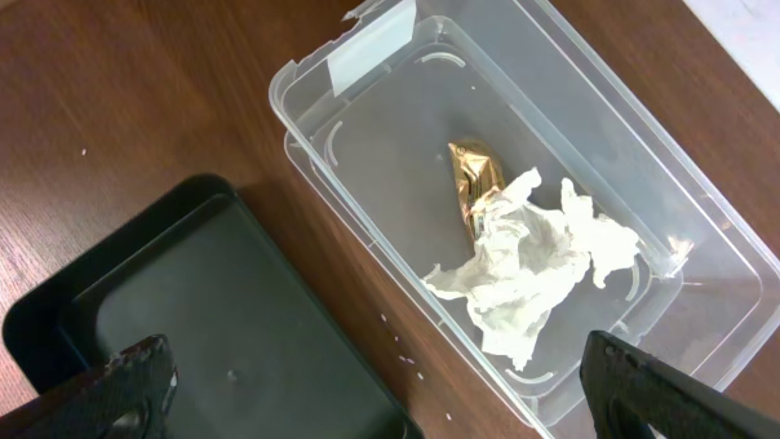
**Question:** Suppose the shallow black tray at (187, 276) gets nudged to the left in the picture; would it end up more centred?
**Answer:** no

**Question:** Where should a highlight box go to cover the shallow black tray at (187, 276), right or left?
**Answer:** left

